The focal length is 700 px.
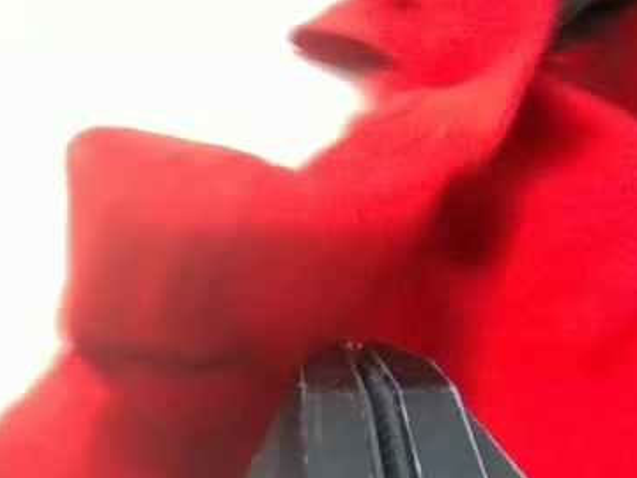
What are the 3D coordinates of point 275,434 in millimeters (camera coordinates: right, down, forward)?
(-5, 20, 70)

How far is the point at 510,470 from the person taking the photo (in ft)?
0.221

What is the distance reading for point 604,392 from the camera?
113 mm

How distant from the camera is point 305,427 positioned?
6.7cm

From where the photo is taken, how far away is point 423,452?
67 mm

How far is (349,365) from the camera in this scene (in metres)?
0.079

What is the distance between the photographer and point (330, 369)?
0.255ft

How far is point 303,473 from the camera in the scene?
63 mm

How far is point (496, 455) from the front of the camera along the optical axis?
0.068 meters

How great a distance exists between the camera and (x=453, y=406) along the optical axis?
0.240ft
